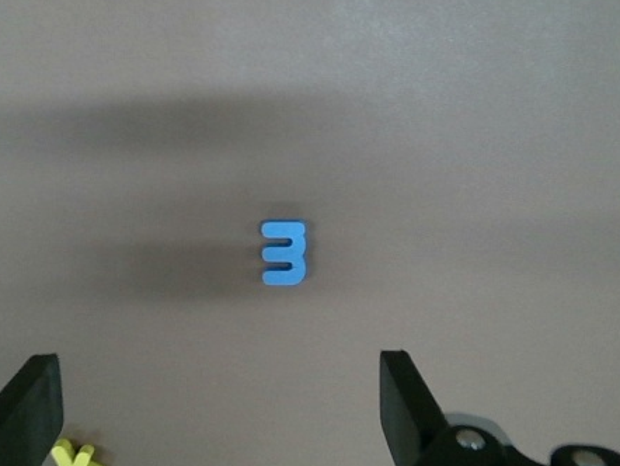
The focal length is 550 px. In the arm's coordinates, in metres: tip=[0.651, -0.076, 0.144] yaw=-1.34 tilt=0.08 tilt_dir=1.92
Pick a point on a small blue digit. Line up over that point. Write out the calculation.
Small blue digit: pixel (289, 230)
Going straight down, the gripper lands at: (254, 236)
Error right in the image ≈ 0.020 m
Error up in the image ≈ 0.006 m
Image right, in the arm's axes = (cos(yaw), sin(yaw)) = (cos(-1.34), sin(-1.34)) = (0.229, -0.973)
Image up, in the arm's axes = (-sin(yaw), cos(yaw)) = (0.973, 0.229)
Move = error right × image right + error up × image up = 0.020 × (0.229, -0.973) + 0.006 × (0.973, 0.229) = (0.010, -0.018) m
Target = tip + move = (0.651, -0.076) + (0.010, -0.018) = (0.661, -0.094) m
Length of the move = √(0.010² + (-0.018)²) = 0.021 m
Lined up before moving (within 0.02 m)? 0.021 ≥ 0.02, so no
